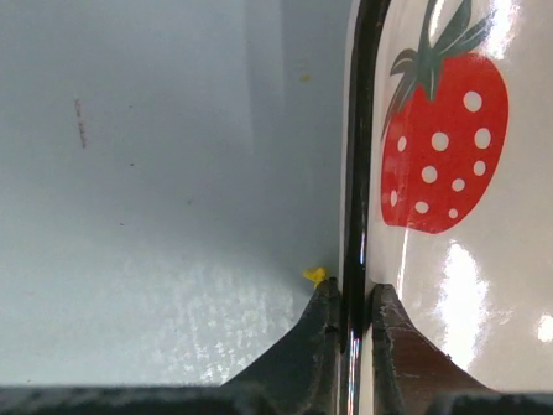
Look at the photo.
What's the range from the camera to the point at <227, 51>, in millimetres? 107 millimetres
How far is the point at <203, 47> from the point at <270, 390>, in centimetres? 6.4 centimetres
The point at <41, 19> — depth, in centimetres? 9.6 centimetres
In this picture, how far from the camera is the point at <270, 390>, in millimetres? 77 millimetres
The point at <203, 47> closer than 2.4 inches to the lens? no
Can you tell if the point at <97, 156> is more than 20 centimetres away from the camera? no
